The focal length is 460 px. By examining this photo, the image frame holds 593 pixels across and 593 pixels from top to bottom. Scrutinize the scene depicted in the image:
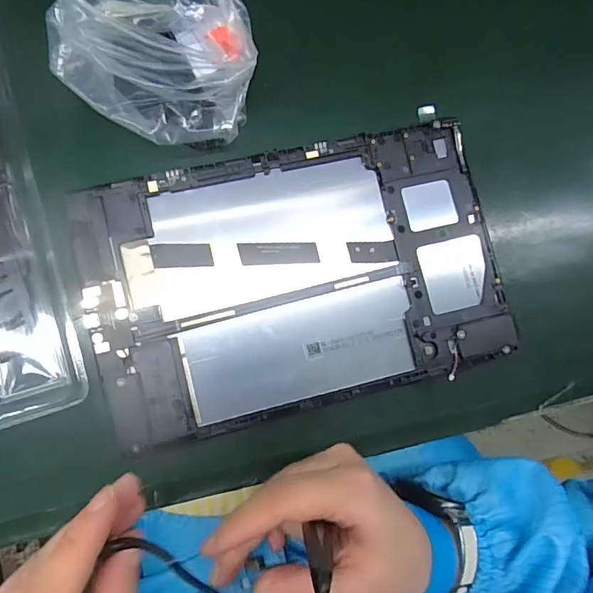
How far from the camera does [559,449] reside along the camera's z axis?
42.10 inches

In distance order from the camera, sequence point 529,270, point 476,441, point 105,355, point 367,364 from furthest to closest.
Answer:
point 476,441 → point 529,270 → point 367,364 → point 105,355

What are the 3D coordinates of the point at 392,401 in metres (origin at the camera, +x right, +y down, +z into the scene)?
(0.061, 0.068, 0.298)

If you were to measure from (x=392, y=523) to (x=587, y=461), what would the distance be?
1093 millimetres

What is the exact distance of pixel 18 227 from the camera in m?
0.262

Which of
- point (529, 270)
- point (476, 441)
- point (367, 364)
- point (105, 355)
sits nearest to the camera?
point (105, 355)

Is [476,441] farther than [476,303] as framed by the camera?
Yes

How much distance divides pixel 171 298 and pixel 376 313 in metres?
0.121

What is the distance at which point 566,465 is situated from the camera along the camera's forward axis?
1.084 m

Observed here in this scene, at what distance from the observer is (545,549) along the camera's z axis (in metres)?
0.256

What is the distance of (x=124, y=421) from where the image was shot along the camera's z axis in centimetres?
23.8

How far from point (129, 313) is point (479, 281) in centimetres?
20.8

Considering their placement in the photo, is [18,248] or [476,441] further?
[476,441]

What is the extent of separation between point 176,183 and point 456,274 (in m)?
0.176

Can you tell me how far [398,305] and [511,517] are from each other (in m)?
0.141

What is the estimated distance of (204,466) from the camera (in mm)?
270

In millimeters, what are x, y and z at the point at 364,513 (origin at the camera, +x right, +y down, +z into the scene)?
(30, 97, 204)

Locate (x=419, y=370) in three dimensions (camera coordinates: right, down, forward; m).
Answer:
(0.072, 0.044, 0.273)

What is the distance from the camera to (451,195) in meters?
0.288

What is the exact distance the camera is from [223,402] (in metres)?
0.253

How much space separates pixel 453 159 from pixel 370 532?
0.716 feet

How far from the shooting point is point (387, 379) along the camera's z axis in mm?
270
